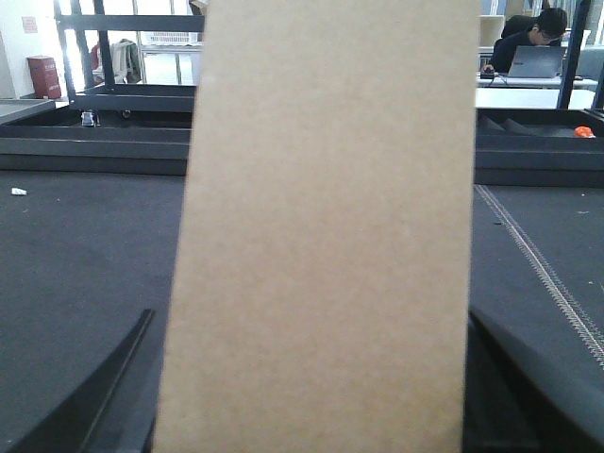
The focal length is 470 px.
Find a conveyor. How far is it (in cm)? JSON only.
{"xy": [76, 245], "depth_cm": 80.4}
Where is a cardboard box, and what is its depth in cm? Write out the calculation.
Pixel: (326, 237)
Edge pixels: (181, 220), (470, 232)
Apparent size = √((470 − 181)² + (232 − 220)²) = 289 px
True size ≈ 5.5 cm
Distance from the camera = focal length × true size ÷ apparent size = 470 × 5.5 ÷ 289 = 8.9 cm
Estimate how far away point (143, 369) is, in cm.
8.9
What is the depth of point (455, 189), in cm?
9.0
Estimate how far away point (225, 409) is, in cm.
8.8
